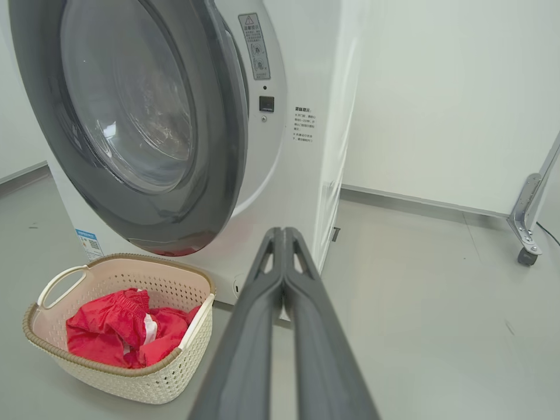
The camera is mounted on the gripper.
Taking the spot at pixel 133,393 as the closer one, how much farther is the spot at pixel 442,245, in inches? Roughly is fine. 18 inches
I need to know if the spot at pixel 11,343 is closer than 44 inches to the camera. yes
Please report the distance between the lens and the spot at pixel 358,186. Report lengths in inches. Roughly is fine. 41 inches
Taking the spot at pixel 39,36 as the closer one, how much farther is the spot at pixel 447,184, in inches? Roughly is fine. 20 inches
